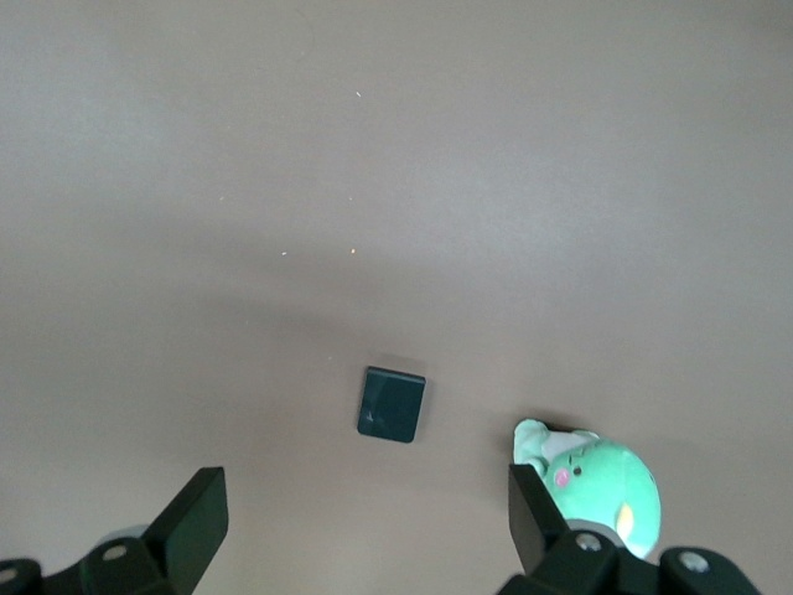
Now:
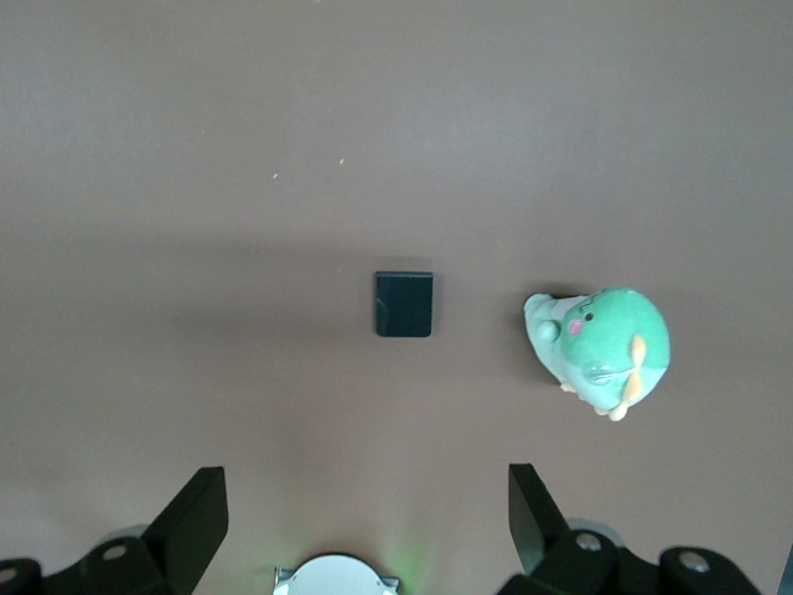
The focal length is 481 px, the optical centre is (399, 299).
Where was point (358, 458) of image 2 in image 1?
[315, 554]
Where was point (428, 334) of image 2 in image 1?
[410, 440]
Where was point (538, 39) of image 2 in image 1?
[569, 167]
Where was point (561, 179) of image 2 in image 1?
[573, 307]
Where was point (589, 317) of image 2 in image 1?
[577, 472]
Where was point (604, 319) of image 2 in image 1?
[593, 477]
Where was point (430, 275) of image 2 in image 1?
[423, 381]
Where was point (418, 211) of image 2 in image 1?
[421, 313]
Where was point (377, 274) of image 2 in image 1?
[368, 369]
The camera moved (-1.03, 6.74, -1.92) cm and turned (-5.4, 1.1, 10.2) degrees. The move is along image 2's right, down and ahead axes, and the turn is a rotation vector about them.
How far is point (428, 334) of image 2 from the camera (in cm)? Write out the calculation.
Same point in image 1: (410, 440)
Lens distortion: small
Corrected for the turn = (410, 440) rotated by (5.4, -1.1, -10.2) degrees = (421, 389)
Disparity in y = 389 - 334 = 55 px
Pixels from centre = 389 - 299 = 90 px
Depth = (focal length * move down - pixels from centre * move ahead) / disparity = (481 * 6.74 - 90 * (-1.92)) / 55 = (3241.94 - (-172.8)) / 55 = 3414.74 / 55 = 62.1 cm
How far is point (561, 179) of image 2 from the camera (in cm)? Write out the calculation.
Same point in image 1: (573, 307)
Lens distortion: small
Corrected for the turn = (573, 307) rotated by (5.4, -1.1, -10.2) degrees = (558, 232)
Disparity in y = 232 - 179 = 53 px
Pixels from centre = 232 - 299 = -67 px
Depth = (focal length * move down - pixels from centre * move ahead) / disparity = (481 * 6.74 - (-67) * (-1.92)) / 53 = (3241.94 - 128.64) / 53 = 3113.3 / 53 = 58.7 cm
